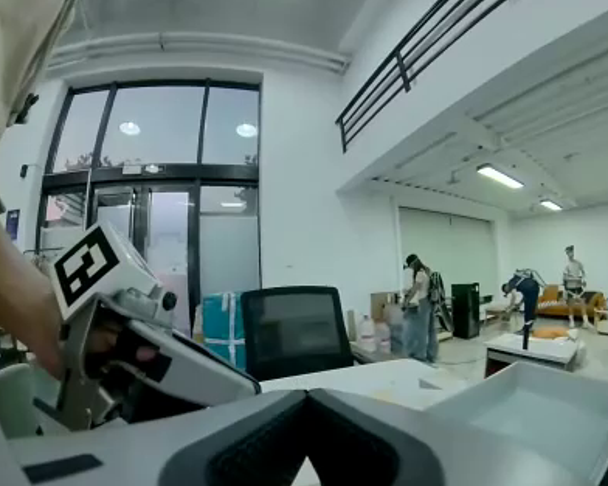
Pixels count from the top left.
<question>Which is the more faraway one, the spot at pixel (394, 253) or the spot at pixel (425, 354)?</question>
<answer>The spot at pixel (394, 253).</answer>
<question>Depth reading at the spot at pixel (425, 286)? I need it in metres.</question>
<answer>3.00 m.</answer>
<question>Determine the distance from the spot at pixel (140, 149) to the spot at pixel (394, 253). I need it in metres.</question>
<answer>4.45 m.</answer>
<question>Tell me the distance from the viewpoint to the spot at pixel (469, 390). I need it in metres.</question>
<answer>0.19 m.</answer>
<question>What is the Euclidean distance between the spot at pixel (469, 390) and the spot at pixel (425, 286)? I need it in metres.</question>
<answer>3.23 m.</answer>
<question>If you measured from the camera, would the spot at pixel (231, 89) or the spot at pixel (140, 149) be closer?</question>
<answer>The spot at pixel (140, 149).</answer>
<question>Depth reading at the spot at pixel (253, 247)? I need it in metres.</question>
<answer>3.45 m.</answer>
